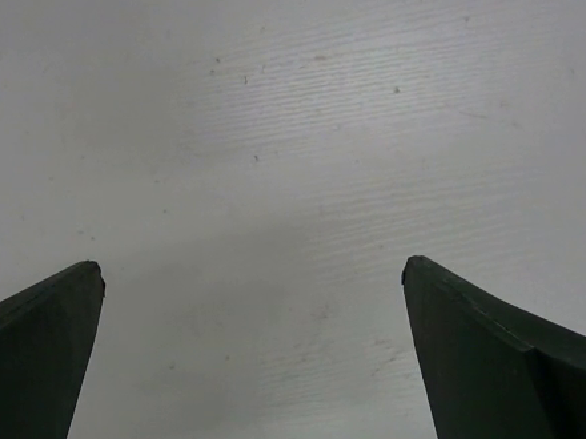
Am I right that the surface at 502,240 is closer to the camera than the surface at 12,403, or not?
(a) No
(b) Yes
a
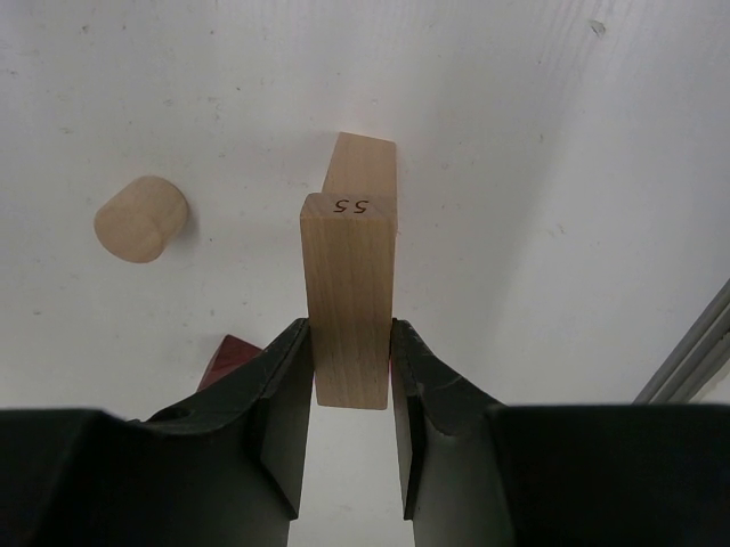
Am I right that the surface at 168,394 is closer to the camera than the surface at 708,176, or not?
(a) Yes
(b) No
b
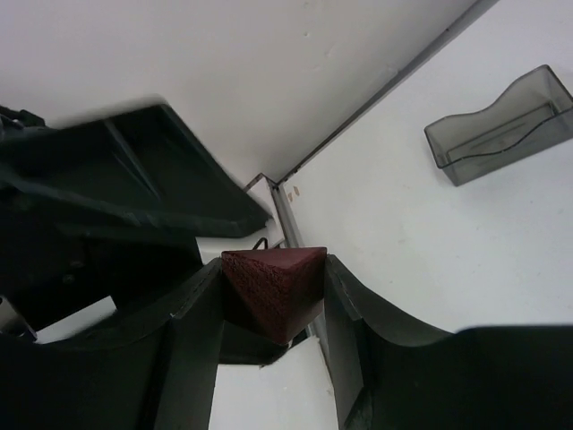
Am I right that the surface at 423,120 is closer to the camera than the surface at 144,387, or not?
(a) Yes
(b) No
b
